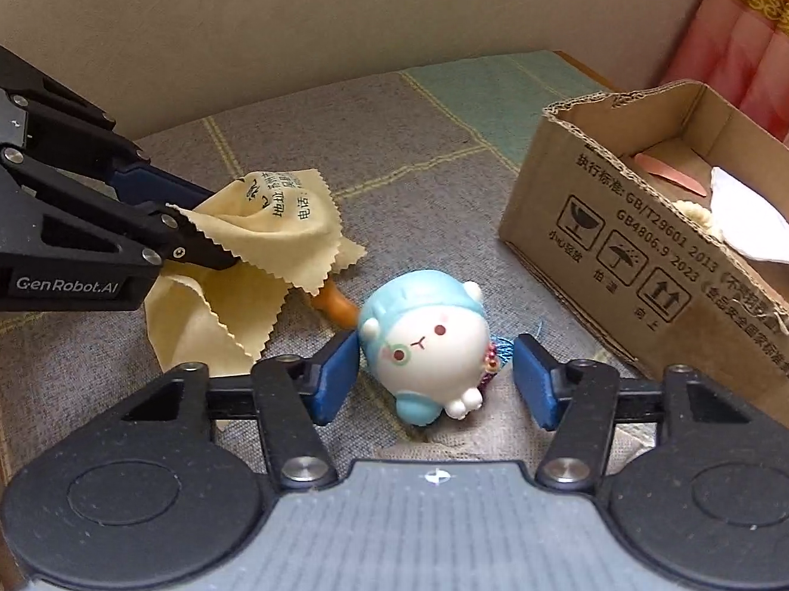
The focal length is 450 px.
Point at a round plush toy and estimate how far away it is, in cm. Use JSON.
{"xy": [423, 330], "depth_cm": 12.5}
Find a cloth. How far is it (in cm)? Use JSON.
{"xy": [281, 223], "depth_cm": 16.3}
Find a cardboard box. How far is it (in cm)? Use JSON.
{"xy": [596, 225], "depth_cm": 17.9}
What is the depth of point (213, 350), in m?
0.131
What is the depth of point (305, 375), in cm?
9.9
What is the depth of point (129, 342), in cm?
14.7
